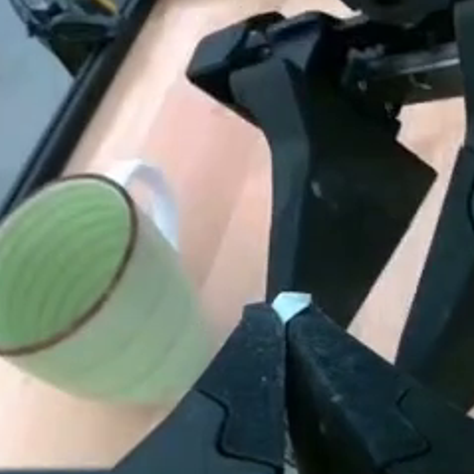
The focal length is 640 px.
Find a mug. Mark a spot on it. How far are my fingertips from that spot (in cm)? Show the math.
Where the fingertips would meet: at (274, 325), depth ≈ 11.0 cm
Mug: at (106, 342), depth ≈ 25.1 cm
Forward = object depth − fingertip depth = 25.1 − 11.0 = 14.1 cm
Right of the fingertips ≈ -5.3 cm
Down from the fingertips ≈ 3.1 cm
Total distance = √(forward² + right² + down²) = √(14.1² + (-5.3)² + 3.1²) = 15.4 cm
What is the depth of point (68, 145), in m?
0.489
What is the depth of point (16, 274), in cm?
30.2
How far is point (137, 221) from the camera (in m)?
0.259
